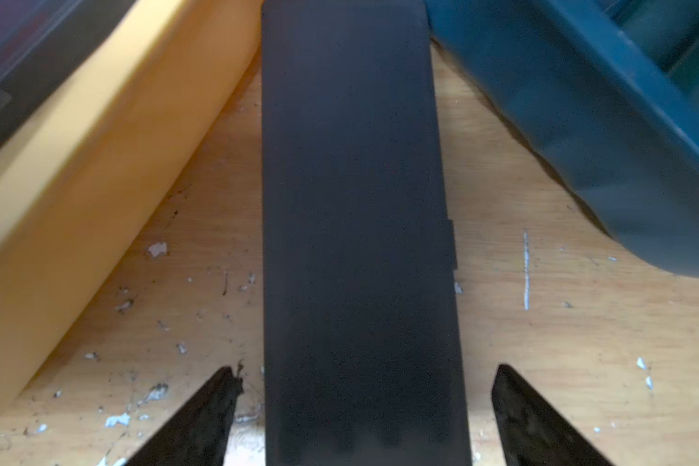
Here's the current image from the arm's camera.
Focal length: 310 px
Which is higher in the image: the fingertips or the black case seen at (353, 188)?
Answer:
the black case seen at (353, 188)
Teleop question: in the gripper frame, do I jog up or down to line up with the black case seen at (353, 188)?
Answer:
up
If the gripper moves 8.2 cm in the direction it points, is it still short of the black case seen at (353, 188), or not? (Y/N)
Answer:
N
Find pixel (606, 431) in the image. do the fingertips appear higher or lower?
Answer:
higher
